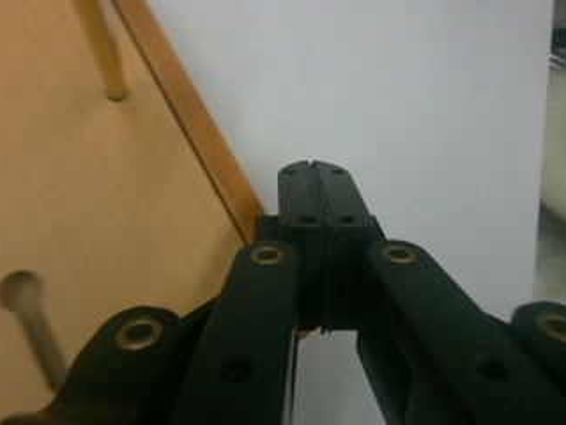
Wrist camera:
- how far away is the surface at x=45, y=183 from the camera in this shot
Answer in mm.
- About 114 mm.
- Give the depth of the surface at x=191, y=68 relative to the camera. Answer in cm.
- I'd estimate 14.4 cm.
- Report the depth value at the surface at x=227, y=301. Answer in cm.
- 6.2 cm, roughly.
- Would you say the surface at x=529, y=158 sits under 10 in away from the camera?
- yes
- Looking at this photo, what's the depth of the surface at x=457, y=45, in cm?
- That's 17.3 cm.
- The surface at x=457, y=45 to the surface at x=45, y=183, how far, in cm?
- 17.5 cm or so.
